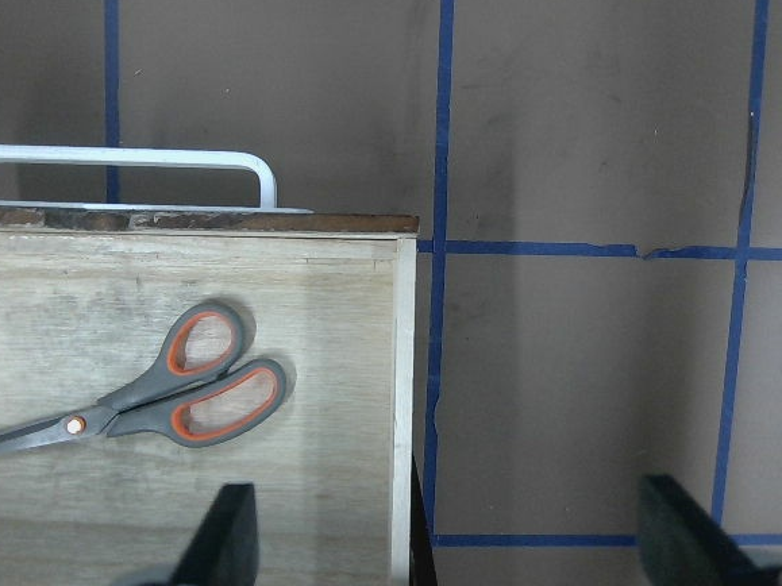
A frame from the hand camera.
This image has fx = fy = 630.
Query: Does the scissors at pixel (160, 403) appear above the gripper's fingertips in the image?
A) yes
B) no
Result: A
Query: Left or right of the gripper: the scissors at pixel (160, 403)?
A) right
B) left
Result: B
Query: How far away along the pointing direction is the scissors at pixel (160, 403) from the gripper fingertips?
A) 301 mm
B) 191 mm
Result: B
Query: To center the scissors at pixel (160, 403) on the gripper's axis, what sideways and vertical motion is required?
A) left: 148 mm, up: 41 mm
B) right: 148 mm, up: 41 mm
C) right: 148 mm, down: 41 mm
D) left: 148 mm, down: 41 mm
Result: D
